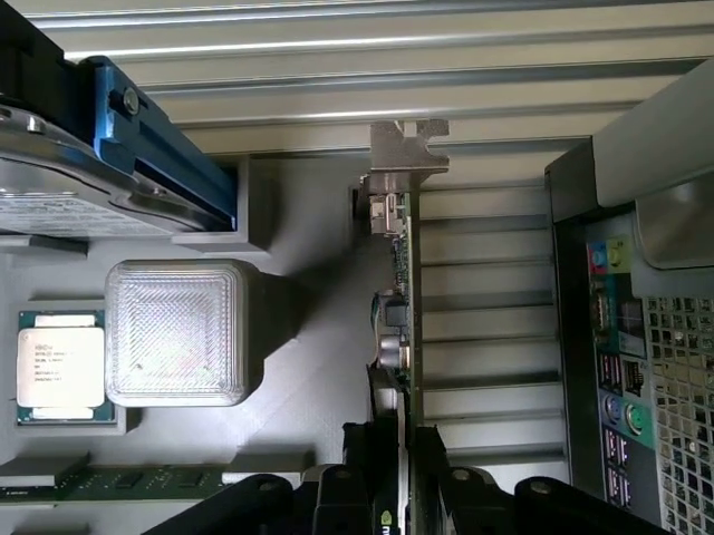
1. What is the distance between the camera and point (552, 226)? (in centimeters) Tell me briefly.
About 21.6 cm.
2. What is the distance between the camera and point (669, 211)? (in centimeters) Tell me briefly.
About 15.5 cm.
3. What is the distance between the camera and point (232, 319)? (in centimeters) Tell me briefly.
About 8.2 cm.
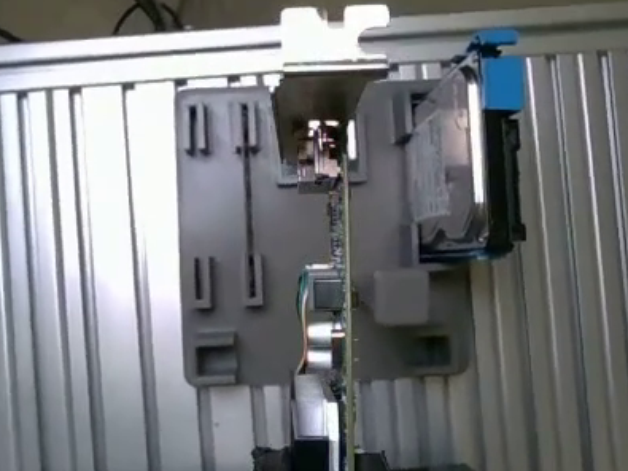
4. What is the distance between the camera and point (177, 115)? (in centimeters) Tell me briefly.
About 45.5 cm.
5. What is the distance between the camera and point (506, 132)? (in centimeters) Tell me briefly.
About 32.2 cm.
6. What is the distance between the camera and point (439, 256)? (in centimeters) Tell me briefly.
About 41.8 cm.
